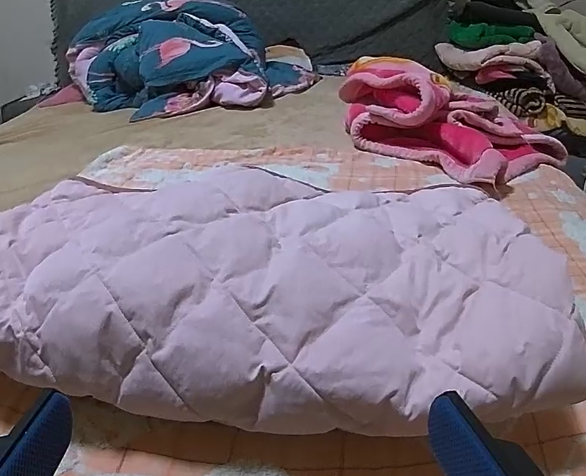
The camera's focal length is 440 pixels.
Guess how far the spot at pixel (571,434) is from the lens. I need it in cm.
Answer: 27.6 cm
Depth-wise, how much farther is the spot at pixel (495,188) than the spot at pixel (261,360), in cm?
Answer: 45.1 cm
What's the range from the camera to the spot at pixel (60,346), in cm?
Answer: 27.0 cm
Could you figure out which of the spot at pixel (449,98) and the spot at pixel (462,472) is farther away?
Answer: the spot at pixel (449,98)
